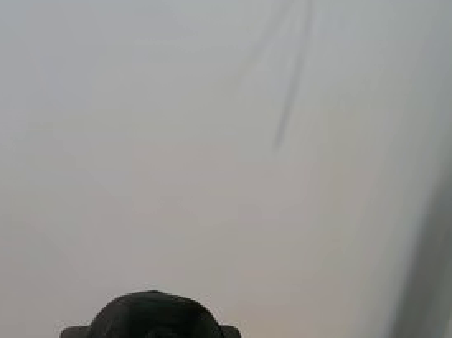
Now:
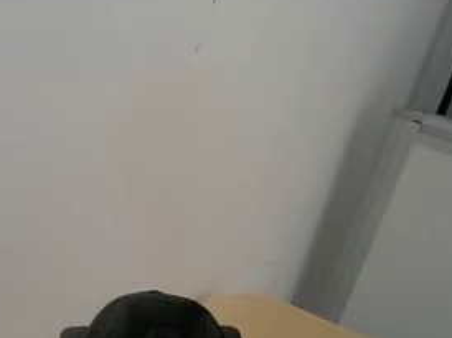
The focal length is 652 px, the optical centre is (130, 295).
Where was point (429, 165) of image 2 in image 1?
out of view
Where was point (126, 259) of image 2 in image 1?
out of view
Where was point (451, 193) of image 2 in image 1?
out of view
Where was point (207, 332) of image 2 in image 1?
on the gripper
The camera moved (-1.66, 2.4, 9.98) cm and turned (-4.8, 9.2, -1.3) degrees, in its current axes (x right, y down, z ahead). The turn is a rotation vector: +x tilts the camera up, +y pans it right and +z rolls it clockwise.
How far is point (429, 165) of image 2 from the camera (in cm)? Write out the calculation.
Match in image 1: out of view, so can't triangulate
Estimated depth ≈ 69.9 cm
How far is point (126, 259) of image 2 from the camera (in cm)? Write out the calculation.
Match in image 1: out of view, so can't triangulate
Estimated depth ≈ 42.1 cm
